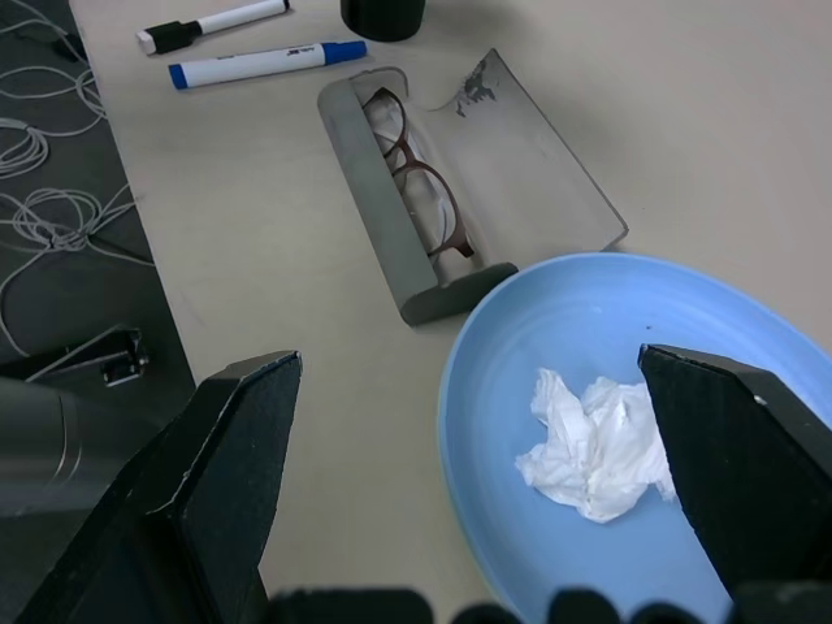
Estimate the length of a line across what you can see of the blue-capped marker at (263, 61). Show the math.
True span ≈ 12.2 cm
Edges: (171, 77), (365, 45)
Span in the image = √((365 - 171)² + (77 - 45)²) = 197 px
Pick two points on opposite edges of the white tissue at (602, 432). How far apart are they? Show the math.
True span ≈ 5.7 cm
Edges: (589, 519), (610, 380)
Span in the image = √((610 - 589)² + (519 - 380)²) = 141 px
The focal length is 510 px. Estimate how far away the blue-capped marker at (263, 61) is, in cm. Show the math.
Depth = focal length × true span / span in the image = 510 × 12.2 / 197 = 31.6 cm
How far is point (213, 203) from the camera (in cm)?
26.3
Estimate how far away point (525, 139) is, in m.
0.310
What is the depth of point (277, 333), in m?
0.228
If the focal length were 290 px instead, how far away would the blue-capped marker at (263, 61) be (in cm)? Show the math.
Depth = focal length × true span / span in the image = 290 × 12.2 / 197 = 18.0 cm
